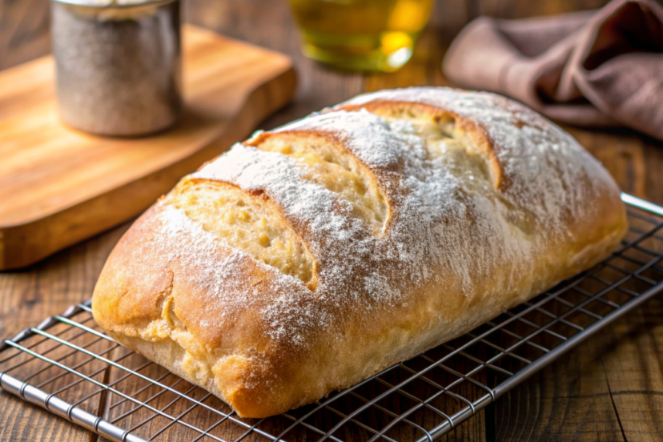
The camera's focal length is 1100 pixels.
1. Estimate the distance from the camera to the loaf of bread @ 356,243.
448 millimeters
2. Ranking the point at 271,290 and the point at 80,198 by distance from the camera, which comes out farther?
the point at 80,198
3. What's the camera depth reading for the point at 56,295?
530 millimeters
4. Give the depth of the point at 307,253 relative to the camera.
446 millimeters
